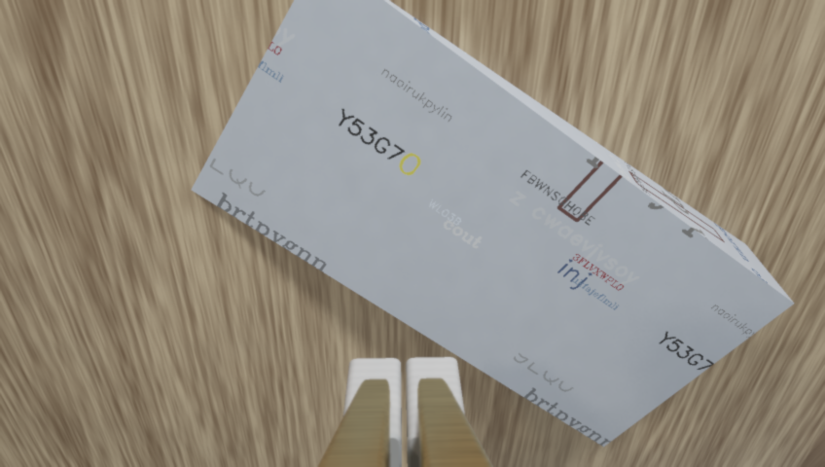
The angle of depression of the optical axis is 55°.
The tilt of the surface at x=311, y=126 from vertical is 80°.
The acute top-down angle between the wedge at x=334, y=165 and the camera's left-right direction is 34°.
